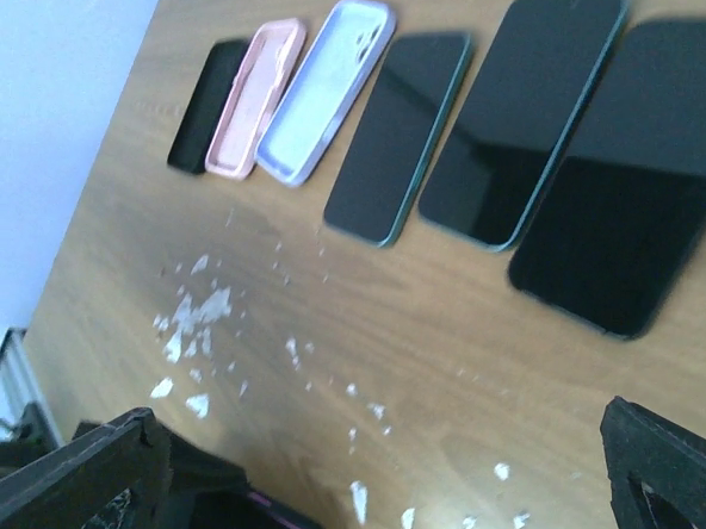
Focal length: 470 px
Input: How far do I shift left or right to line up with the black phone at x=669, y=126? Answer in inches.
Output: Right 5.0 inches.
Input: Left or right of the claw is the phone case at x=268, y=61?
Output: Left.
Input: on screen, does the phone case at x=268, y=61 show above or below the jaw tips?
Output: Above.
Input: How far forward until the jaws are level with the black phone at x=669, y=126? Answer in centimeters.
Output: 14.2 centimeters.
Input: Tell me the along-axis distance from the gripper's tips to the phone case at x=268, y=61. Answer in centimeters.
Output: 41.6 centimeters.
